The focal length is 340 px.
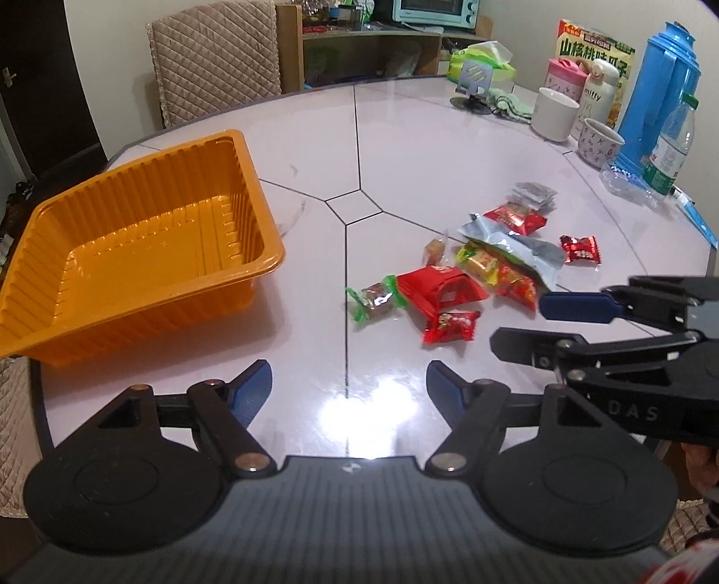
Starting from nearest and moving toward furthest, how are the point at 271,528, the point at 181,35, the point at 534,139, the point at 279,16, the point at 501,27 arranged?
the point at 271,528 → the point at 534,139 → the point at 181,35 → the point at 279,16 → the point at 501,27

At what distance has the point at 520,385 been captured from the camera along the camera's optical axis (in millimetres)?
226

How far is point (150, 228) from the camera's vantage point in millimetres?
319

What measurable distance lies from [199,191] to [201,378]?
0.215 m

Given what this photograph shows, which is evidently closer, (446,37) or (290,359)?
(290,359)

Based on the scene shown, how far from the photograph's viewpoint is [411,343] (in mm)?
249

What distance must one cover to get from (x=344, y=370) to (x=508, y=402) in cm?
16.1

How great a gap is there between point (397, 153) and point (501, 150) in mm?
179

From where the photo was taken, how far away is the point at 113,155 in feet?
3.558

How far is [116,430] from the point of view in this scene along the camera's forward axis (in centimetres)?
6.1

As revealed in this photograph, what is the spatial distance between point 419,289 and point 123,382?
24.9 centimetres

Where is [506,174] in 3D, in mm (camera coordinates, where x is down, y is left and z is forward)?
(-151, -214, 410)

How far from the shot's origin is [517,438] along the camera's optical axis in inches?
7.80

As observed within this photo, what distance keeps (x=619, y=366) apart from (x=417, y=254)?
0.224 m

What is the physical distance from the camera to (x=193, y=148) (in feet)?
1.012

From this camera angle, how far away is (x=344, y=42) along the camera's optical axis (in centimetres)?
123.5

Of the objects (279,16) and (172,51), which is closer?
(172,51)

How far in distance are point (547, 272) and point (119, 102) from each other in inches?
57.89

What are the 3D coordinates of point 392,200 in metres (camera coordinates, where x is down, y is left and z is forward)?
(-0.092, -0.045, 0.357)

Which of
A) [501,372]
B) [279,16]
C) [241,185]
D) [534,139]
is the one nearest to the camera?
[501,372]

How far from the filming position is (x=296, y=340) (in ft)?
0.812

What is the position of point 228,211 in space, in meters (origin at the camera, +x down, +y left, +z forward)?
(-0.077, 0.129, 0.335)

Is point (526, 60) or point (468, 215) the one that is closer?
point (468, 215)
